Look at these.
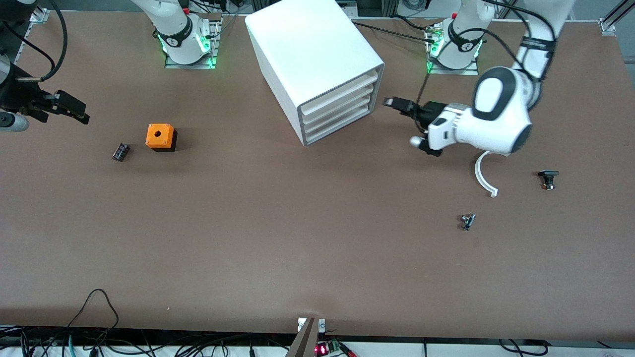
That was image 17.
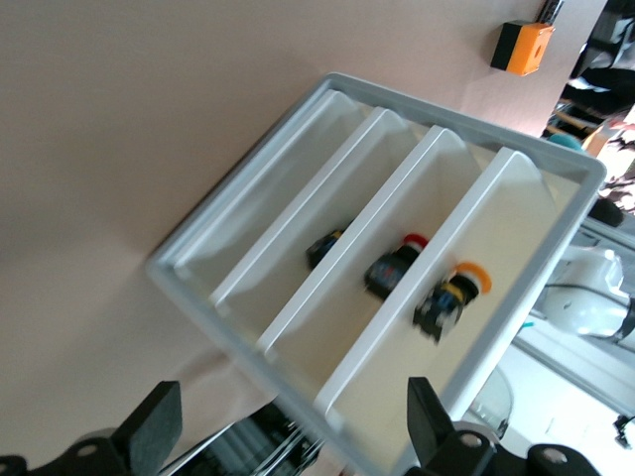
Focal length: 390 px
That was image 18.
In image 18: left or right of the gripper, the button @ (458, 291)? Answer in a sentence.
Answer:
I'm going with right.
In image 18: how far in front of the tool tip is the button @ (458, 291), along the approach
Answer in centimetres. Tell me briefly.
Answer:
17.5cm more.
